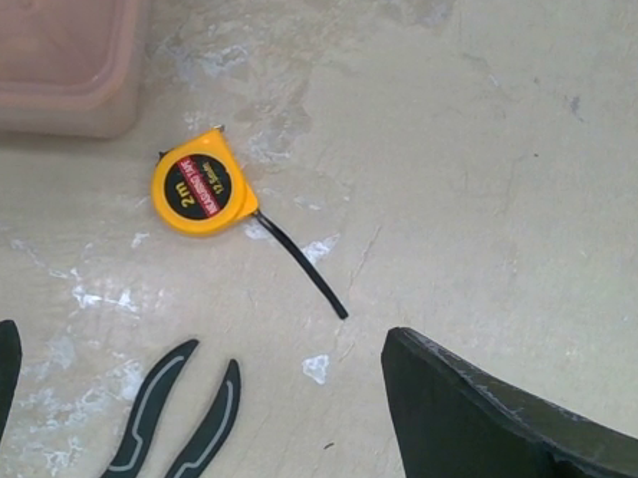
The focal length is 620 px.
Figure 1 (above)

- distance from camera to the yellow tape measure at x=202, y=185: 14.3 inches
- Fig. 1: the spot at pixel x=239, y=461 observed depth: 14.5 inches
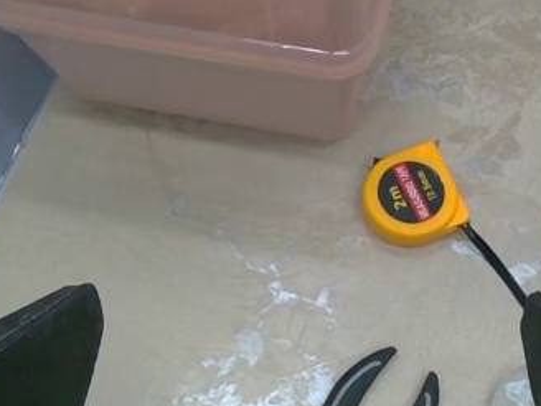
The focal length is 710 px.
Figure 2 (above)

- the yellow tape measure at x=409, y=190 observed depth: 16.6 inches
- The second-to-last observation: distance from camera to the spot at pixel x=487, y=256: 15.8 inches
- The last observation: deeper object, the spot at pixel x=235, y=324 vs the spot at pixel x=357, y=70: The spot at pixel x=235, y=324
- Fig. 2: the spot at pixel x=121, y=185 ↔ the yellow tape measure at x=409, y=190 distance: 7.2 inches
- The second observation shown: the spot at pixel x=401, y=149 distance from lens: 17.9 inches
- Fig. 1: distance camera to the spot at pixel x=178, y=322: 14.7 inches
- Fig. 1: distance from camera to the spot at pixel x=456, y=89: 16.3 inches
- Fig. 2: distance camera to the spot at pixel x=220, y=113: 17.4 inches
